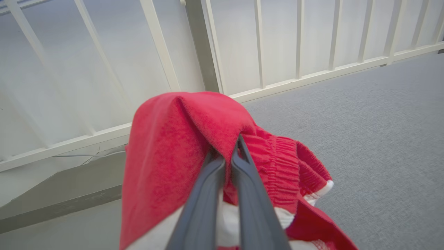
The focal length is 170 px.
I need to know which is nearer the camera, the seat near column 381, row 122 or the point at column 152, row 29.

the seat near column 381, row 122

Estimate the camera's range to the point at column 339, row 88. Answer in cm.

roughly 40.3 cm

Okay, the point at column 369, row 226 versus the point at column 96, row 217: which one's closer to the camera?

the point at column 369, row 226

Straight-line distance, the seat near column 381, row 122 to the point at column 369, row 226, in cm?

roughly 19.4 cm

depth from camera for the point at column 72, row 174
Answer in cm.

roughly 80.1 cm

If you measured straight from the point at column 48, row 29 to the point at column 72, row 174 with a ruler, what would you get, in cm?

roughly 66.0 cm

